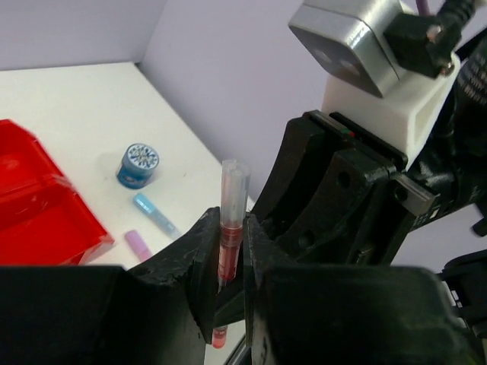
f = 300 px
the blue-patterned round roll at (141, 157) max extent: 8.9 cm
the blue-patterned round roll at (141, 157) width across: 6.1 cm
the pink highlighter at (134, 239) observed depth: 52.4 cm
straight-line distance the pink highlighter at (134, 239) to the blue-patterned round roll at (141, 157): 15.1 cm
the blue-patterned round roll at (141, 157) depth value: 55.7 cm
